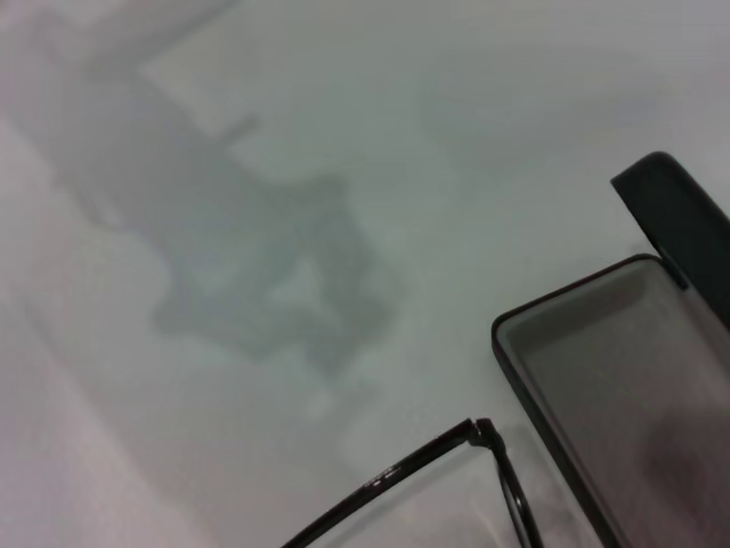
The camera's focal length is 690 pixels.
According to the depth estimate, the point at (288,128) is 34.1 centimetres from the camera.
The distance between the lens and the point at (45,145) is 35.4 centimetres.
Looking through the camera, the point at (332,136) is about 33.5 centimetres away.
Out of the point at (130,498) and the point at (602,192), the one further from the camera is the point at (602,192).
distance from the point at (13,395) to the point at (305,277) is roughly 12.8 centimetres
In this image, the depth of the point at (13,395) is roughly 28.7 centimetres.
